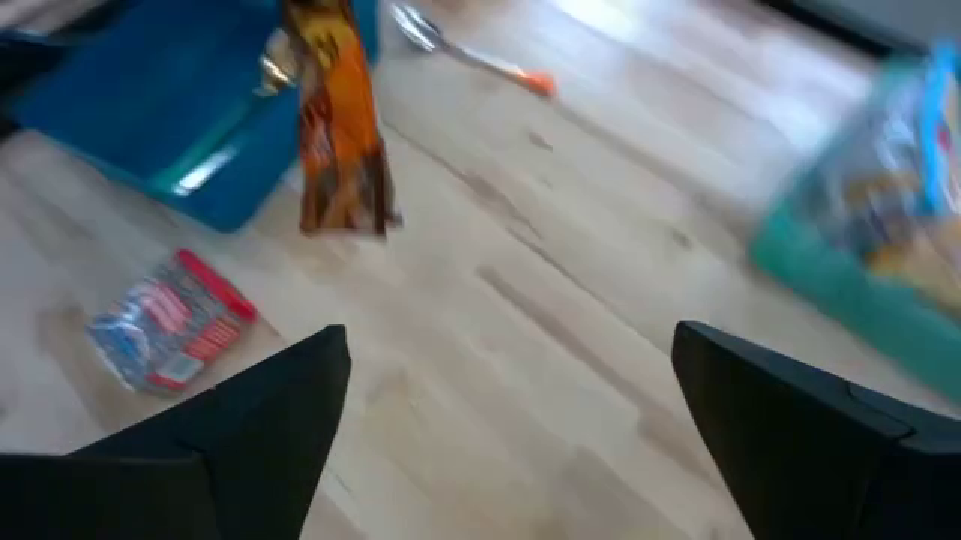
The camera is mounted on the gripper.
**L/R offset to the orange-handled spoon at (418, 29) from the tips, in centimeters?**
6.7 left

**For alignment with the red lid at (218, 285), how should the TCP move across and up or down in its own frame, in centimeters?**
18.8 left, 7.3 down

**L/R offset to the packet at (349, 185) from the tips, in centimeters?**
6.6 left

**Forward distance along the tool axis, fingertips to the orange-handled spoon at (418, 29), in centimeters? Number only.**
41.5

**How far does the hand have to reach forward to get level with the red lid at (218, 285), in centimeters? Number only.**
21.2

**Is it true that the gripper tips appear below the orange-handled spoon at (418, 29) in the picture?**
yes

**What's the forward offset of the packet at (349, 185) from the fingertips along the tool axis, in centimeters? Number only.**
11.3

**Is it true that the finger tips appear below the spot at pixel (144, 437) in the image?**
no

